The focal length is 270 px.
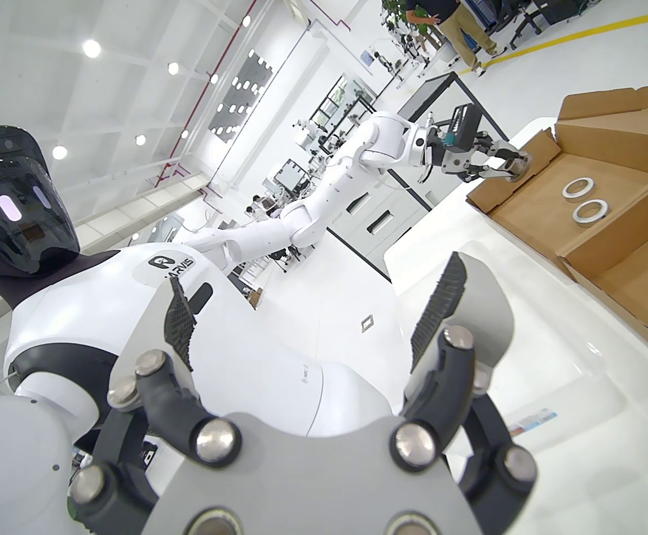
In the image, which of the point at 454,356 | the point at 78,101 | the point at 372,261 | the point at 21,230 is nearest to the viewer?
the point at 454,356

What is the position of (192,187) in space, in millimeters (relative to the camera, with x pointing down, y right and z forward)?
(-1696, -2917, 5614)

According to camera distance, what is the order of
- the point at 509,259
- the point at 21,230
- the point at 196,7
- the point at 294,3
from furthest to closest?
the point at 294,3, the point at 196,7, the point at 509,259, the point at 21,230

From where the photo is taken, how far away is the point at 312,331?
296.4 cm

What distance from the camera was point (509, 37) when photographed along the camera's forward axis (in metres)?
3.248

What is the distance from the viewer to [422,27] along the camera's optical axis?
3.865 m

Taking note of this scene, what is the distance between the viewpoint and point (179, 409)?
6.3 centimetres

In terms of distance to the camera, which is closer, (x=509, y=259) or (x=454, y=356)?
(x=454, y=356)

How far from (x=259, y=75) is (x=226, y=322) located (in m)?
6.414

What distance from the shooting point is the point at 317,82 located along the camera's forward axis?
5.282 meters

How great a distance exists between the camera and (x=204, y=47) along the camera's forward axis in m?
4.363

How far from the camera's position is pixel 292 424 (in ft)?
1.349

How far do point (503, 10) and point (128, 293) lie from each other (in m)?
4.889

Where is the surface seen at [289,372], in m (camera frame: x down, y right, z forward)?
(0.183, -0.066, 0.453)

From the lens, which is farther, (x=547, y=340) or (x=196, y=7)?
(x=196, y=7)

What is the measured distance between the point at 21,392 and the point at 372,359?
1.761 metres

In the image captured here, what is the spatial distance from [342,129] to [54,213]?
578.6cm

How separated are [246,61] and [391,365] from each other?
6.279m

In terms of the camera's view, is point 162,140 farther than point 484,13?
Yes

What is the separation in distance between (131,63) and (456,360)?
17.298ft

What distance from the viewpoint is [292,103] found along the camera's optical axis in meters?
5.403

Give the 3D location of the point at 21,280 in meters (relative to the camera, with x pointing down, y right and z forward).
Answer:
(0.020, -0.441, 0.349)

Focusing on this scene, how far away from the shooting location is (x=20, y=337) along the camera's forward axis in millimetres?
287
